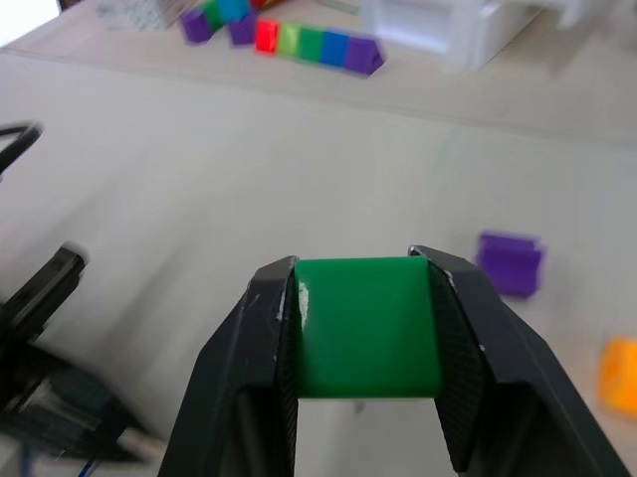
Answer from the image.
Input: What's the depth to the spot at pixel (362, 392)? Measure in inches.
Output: 3.0
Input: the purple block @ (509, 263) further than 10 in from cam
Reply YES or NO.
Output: NO
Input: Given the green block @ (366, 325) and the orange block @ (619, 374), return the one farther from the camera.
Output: orange block
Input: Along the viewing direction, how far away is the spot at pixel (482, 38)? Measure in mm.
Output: 355
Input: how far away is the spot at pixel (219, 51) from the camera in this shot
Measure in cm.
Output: 47.0
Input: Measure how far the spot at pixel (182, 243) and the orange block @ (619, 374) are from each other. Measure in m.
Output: 0.249
